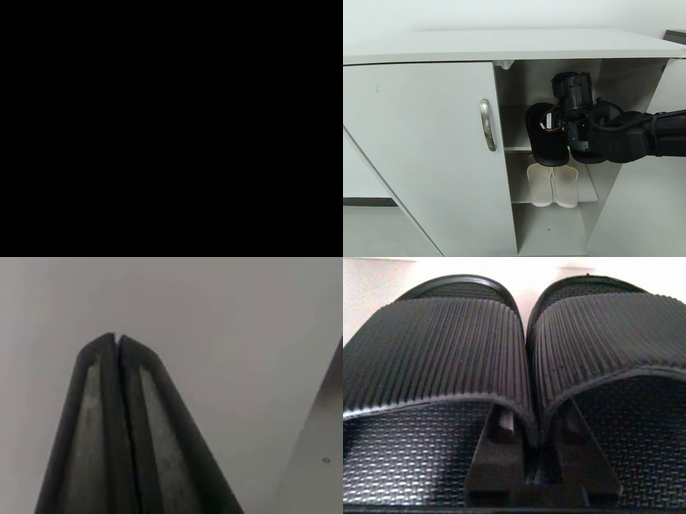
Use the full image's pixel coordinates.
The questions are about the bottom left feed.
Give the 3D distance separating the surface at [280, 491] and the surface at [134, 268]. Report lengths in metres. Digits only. 0.418
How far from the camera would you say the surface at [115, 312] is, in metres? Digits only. 0.337
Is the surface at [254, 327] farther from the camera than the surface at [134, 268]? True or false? True
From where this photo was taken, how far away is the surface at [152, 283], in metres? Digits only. 0.331
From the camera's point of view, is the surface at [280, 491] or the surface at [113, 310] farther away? surface at [280, 491]
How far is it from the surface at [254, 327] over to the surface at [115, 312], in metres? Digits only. 0.099
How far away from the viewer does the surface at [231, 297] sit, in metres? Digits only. 0.358
